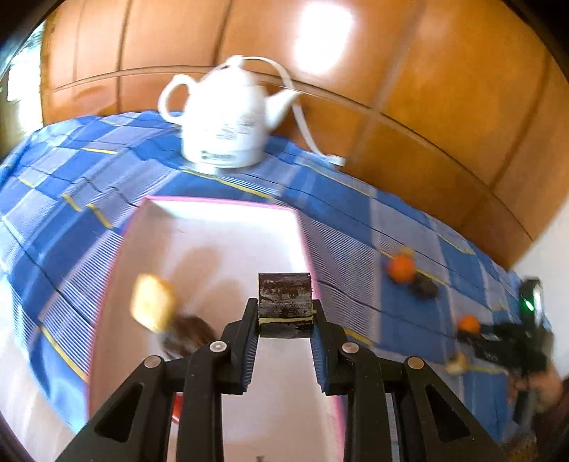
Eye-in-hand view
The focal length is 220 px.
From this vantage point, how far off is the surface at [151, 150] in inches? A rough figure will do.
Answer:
13 inches.
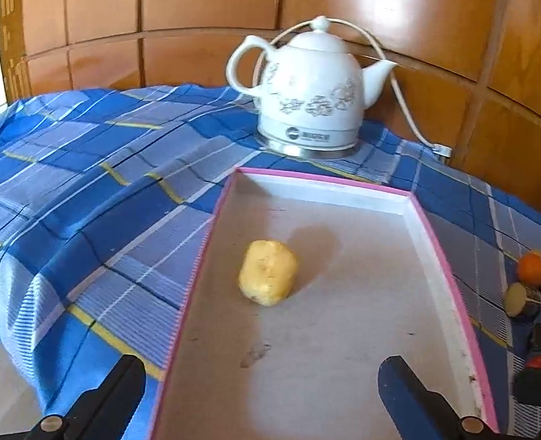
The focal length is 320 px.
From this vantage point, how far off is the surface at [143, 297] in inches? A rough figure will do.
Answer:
8 inches.
